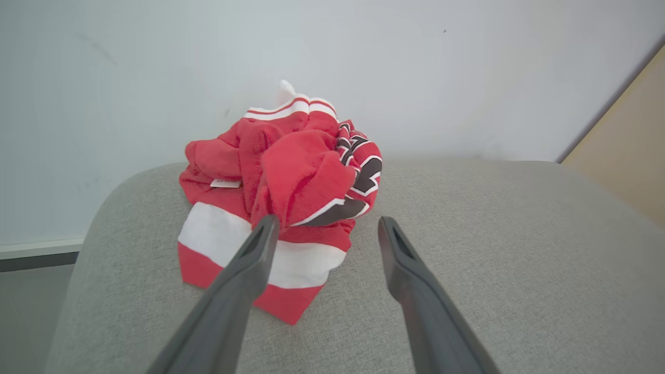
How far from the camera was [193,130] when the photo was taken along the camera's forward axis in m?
0.412

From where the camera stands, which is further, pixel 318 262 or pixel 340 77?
pixel 340 77

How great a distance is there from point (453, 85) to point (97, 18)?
56.5 cm

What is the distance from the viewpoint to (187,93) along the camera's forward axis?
37.4 cm

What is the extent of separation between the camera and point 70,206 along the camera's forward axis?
432 mm

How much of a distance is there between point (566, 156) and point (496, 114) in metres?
0.386

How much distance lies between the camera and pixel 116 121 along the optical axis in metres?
0.368

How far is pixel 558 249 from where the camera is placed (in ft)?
0.966

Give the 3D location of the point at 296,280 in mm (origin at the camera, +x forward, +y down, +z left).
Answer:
(163, 48, 22)

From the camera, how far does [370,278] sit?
0.221 metres

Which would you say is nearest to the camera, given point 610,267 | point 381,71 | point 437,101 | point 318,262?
point 318,262

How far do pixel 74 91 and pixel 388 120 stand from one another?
0.500m

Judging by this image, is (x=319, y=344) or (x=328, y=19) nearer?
(x=319, y=344)

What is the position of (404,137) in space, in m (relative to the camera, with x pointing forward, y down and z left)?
(0.551, -0.149, -0.161)

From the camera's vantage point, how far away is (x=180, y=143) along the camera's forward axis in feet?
1.375

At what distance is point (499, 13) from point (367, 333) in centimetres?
56.0

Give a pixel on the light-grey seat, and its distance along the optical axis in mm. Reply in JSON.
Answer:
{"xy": [467, 269], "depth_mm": 245}

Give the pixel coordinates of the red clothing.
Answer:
(280, 197)

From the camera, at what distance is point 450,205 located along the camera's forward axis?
1.069 ft
